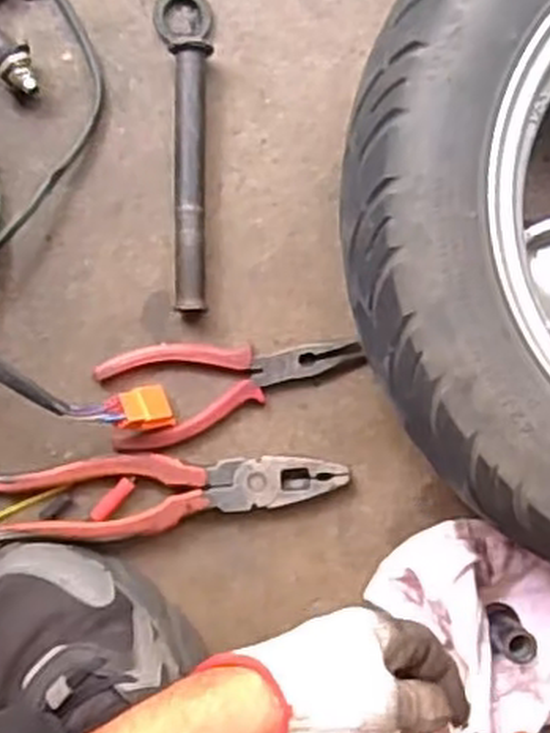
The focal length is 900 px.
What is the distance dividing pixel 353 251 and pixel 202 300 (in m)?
0.10

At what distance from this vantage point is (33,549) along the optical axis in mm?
488

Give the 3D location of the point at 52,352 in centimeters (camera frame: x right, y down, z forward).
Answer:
(-12.3, -0.7, 51.4)

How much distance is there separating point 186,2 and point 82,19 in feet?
0.19

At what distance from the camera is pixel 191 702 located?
13.88 inches

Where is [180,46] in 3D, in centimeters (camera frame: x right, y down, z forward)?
(-5.0, -17.1, 50.0)

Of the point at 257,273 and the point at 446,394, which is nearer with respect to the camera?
the point at 446,394

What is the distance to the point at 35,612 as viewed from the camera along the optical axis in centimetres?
46.0

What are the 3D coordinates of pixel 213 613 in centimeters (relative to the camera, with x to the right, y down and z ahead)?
(-3.5, 14.0, 50.8)

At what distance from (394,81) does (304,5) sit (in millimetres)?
125

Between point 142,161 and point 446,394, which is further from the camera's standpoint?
point 142,161

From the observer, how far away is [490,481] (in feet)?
1.39

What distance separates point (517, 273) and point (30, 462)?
0.921ft

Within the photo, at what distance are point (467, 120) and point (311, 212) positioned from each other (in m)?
0.12

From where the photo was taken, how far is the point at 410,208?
420 mm

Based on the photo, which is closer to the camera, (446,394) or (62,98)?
(446,394)

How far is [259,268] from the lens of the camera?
0.52 meters

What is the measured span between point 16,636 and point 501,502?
0.828ft

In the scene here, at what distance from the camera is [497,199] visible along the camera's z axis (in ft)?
1.41

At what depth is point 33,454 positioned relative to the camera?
0.51 m

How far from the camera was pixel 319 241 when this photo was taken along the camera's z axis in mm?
516
